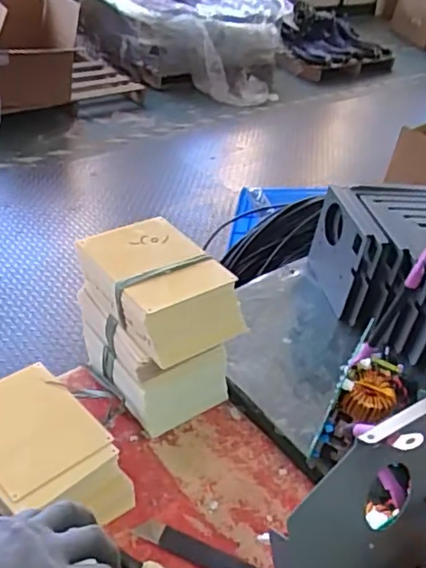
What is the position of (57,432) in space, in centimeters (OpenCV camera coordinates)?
(-16.9, 16.2, 63.8)

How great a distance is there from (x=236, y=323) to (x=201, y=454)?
168 millimetres

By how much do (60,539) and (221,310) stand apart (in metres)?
0.323

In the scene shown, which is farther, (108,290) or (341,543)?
(108,290)

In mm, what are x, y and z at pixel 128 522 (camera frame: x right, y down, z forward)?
(-91, 257, 631)

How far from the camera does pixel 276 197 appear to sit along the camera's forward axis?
5.357 ft

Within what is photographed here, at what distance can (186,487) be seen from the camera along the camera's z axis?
669 millimetres

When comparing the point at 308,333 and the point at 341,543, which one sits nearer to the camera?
the point at 341,543

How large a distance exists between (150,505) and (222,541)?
0.288 feet

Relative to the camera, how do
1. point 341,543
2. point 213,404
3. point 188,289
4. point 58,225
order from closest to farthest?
point 341,543 → point 188,289 → point 213,404 → point 58,225

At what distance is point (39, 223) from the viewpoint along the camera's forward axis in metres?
2.644

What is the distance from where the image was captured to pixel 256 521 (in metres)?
0.649

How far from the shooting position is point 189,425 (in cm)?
74.5

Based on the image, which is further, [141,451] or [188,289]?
[141,451]

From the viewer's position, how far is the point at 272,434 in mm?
743

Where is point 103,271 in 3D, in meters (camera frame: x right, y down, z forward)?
(-0.122, -0.013, 0.656)

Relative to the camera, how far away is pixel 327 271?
1.008 meters

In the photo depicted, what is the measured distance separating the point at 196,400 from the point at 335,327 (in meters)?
0.295

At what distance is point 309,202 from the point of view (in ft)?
4.785

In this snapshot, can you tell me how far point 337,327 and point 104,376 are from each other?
0.383 metres

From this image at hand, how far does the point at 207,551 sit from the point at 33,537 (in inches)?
10.75

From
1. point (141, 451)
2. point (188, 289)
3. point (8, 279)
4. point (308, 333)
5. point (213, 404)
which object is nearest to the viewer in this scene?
point (188, 289)

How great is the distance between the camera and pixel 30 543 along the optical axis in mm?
388
